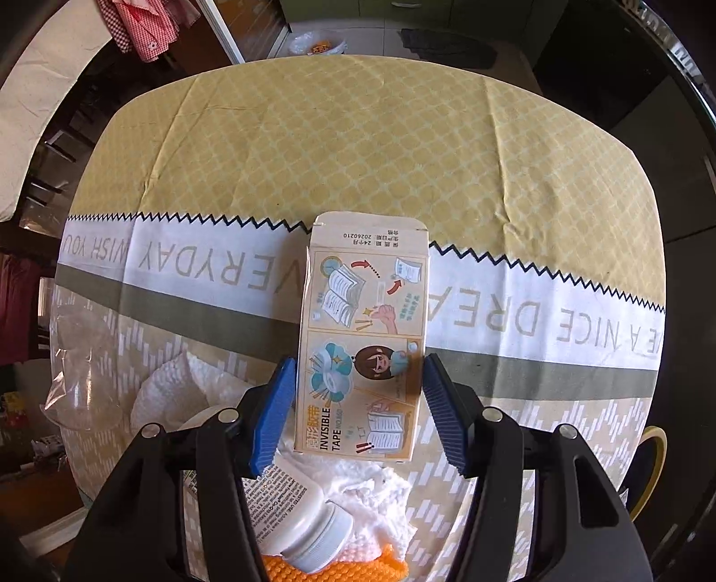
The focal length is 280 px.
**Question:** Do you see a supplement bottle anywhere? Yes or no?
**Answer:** Yes.

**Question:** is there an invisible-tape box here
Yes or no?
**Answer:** Yes.

